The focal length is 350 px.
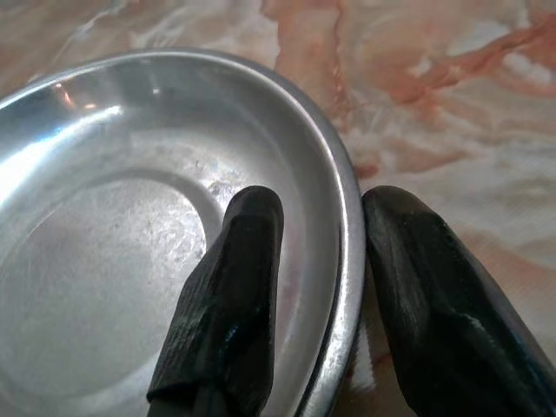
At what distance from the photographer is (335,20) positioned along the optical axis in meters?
0.203

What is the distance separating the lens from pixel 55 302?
13.2 centimetres

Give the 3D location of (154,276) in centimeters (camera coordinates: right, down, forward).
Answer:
(-4.5, 2.7, 12.8)

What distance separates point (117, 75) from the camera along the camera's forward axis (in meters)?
0.162

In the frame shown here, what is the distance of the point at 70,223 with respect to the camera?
0.154m

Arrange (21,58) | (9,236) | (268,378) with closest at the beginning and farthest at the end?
(268,378) → (9,236) → (21,58)

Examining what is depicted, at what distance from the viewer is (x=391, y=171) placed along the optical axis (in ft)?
0.432

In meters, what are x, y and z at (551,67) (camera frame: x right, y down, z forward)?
(0.116, -0.057, 0.148)

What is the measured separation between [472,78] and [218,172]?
11.9 cm

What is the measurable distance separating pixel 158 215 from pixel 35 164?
7.5cm

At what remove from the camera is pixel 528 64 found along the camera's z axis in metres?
0.151

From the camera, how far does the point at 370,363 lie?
90 mm

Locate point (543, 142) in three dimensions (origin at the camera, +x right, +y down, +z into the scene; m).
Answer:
(0.096, -0.022, 0.126)

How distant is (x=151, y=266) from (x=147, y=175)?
4.8 cm

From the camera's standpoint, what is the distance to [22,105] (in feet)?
0.539

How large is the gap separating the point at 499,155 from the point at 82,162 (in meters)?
0.182

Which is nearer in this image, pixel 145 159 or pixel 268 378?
pixel 268 378

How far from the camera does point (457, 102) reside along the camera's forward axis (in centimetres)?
14.6

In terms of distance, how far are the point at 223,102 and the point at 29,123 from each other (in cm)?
9.7

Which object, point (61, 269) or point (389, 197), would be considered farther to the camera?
point (61, 269)

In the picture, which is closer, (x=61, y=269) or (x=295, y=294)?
(x=295, y=294)

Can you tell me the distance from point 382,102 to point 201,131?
0.272 ft

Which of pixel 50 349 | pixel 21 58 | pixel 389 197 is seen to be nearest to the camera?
pixel 389 197
